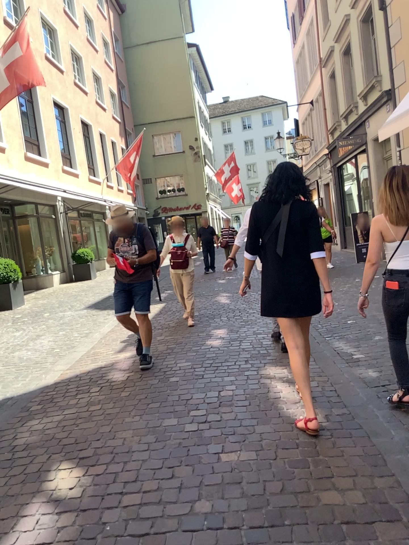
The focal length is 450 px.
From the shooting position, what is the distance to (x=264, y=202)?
301 centimetres

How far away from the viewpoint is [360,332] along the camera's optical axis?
4922 millimetres

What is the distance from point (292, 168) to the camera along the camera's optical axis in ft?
9.50

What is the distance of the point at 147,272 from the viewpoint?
180 inches

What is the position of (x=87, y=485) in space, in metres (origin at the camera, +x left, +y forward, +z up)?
(0.63, 2.42, -1.14)

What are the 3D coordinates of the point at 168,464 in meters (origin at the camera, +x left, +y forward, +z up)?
(0.21, 2.54, -1.08)

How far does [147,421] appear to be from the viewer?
10.4 feet

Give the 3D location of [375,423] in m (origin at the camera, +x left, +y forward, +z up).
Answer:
(-1.06, 2.84, -0.96)

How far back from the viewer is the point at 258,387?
359 centimetres

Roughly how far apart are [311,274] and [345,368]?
1381 millimetres

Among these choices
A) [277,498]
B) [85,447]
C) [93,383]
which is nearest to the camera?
[277,498]

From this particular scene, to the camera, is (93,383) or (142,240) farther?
(142,240)

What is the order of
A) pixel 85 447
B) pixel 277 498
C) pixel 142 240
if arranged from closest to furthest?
pixel 277 498, pixel 85 447, pixel 142 240

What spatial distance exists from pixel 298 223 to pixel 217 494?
1.61 metres

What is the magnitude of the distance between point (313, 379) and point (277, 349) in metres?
0.91

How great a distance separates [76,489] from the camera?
2.40 meters

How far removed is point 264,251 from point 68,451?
1.77 m

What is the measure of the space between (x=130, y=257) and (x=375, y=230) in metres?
2.35

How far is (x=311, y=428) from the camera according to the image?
272 centimetres

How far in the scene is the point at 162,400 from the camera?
11.6 ft

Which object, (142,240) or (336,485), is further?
(142,240)

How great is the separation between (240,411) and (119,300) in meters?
1.81
